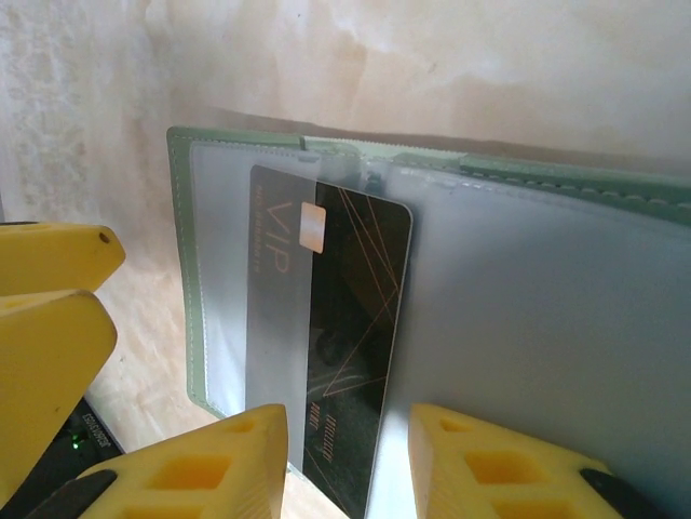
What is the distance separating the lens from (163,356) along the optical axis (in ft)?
0.675

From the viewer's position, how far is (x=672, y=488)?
0.209ft

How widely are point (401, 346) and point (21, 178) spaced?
398 mm

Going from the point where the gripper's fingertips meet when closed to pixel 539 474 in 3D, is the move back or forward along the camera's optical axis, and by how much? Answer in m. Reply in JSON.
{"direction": "back", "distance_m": 0.029}

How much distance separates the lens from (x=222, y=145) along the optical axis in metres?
0.126

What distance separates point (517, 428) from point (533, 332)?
0.063 feet

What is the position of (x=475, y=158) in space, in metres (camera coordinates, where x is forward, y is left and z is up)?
(0.077, -0.023, 0.019)

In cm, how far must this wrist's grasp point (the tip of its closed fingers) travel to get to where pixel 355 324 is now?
2.2

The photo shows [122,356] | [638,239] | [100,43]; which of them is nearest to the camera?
[638,239]

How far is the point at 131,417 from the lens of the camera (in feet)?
0.862

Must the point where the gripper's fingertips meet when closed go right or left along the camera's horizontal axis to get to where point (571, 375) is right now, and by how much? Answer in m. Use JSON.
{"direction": "right", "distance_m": 0.037}

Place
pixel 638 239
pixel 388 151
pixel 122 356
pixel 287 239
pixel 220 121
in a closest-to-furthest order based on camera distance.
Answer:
pixel 638 239, pixel 388 151, pixel 287 239, pixel 220 121, pixel 122 356

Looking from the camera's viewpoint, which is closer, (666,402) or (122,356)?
(666,402)

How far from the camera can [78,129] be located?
231mm

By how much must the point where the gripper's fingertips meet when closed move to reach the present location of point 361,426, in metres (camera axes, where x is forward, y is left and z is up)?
(0.011, -0.003, -0.004)

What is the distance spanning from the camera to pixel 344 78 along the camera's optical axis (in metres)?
0.098

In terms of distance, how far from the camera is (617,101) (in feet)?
0.207

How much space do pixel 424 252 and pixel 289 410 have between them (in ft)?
0.221

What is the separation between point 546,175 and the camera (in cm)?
6.8

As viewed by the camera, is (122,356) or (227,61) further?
(122,356)

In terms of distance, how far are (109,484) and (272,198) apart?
7.3 cm

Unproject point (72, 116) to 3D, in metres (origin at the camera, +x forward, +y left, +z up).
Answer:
(0.234, 0.152, 0.082)

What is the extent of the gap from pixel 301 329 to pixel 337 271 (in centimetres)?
2.2

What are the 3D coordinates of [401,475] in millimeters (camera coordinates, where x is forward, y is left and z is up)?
(100, -13, -50)

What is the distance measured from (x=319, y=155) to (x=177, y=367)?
0.462ft

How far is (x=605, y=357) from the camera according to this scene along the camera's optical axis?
6.7 cm

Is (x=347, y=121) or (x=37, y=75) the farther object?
(x=37, y=75)
